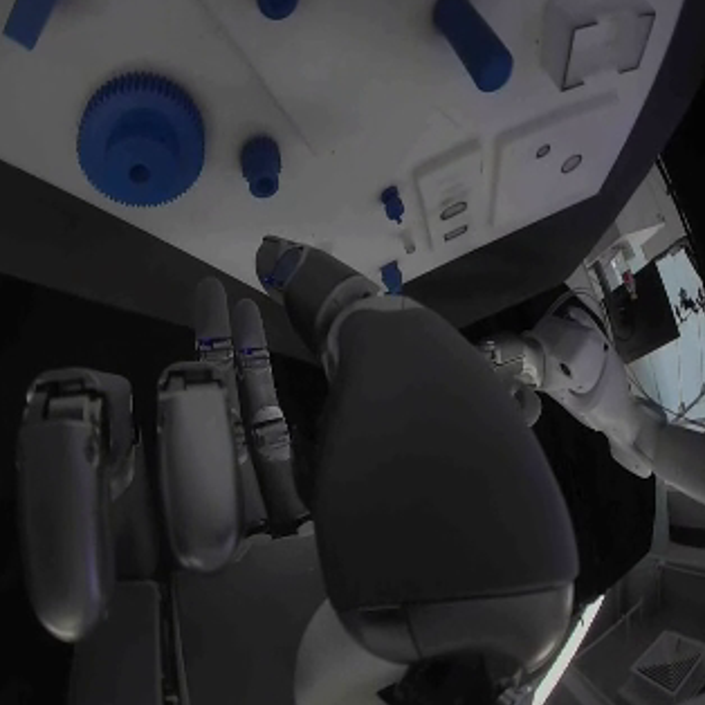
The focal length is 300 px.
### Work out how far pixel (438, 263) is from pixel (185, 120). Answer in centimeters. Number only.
30.8

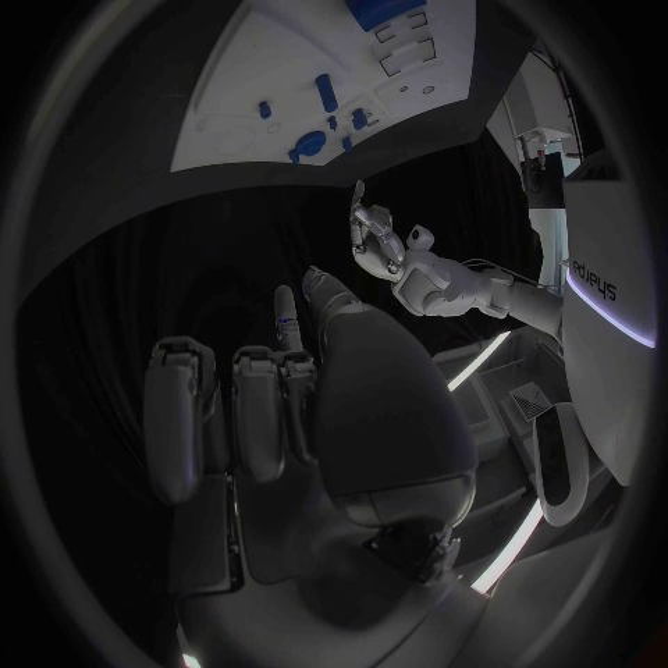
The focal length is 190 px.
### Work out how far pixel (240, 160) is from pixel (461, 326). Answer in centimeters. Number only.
141.3

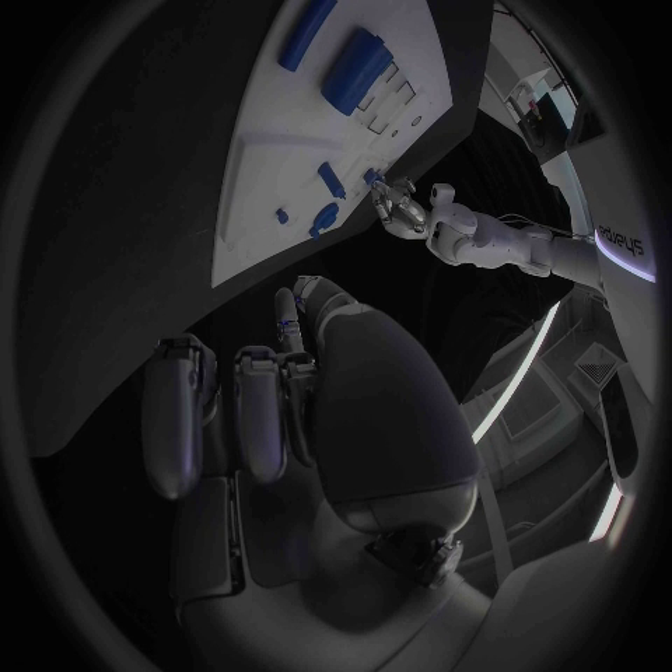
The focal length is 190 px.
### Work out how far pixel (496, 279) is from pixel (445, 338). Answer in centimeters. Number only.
46.0

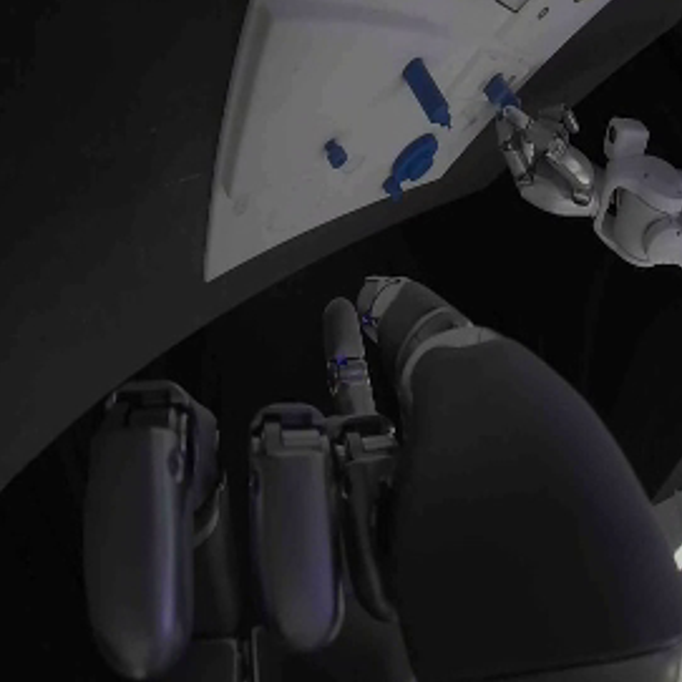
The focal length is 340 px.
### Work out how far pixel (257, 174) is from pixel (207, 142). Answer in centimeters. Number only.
3.7

